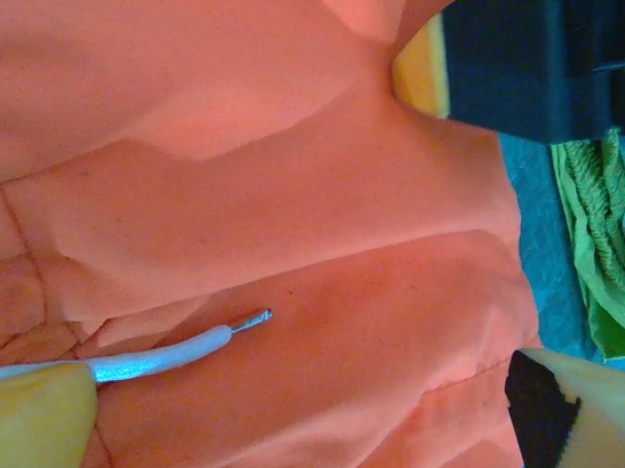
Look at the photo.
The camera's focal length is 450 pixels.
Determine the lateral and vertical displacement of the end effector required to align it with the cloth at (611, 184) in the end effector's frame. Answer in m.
0.232 m to the right and 0.056 m down
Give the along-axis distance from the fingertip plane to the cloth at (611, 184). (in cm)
23.9 cm
